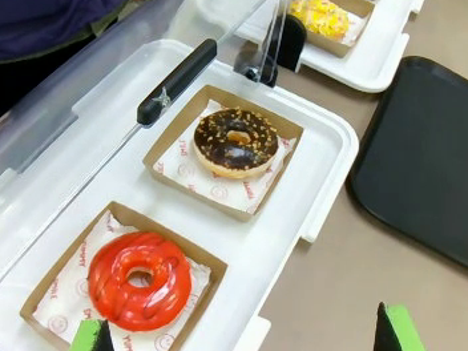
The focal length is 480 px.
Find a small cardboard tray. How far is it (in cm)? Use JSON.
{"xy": [289, 130], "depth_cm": 55.7}
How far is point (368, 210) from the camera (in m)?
0.514
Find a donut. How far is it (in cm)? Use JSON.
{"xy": [134, 307], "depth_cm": 38.6}
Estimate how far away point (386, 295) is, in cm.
45.9
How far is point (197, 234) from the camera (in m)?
0.480
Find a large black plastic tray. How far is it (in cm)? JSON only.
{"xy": [444, 172], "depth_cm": 57.2}
